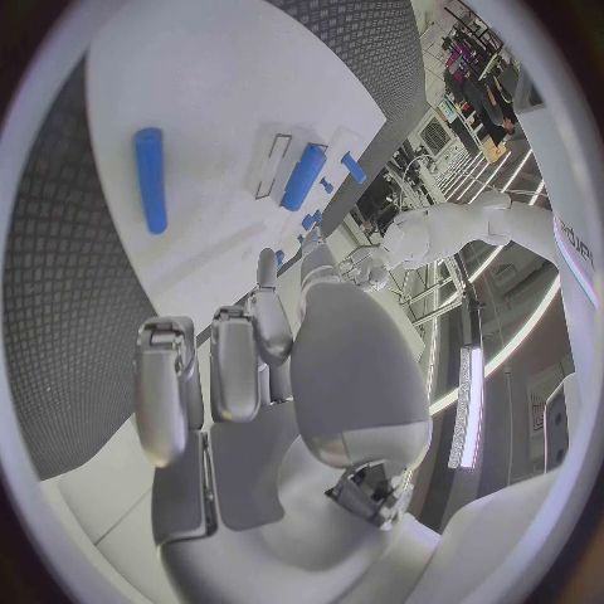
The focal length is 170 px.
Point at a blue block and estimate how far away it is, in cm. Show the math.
Pixel: (302, 174)
Opposite edges: (286, 207), (320, 147)
Size in the image = √((320 − 286)² + (207 − 147)²) = 69 px
Physical size ≈ 6.4 cm
Depth = focal length × physical size / size in the image = 170 × 6.4 / 69 = 15.8 cm
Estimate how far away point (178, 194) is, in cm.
9.1
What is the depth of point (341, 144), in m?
0.20
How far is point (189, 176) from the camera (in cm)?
8.9
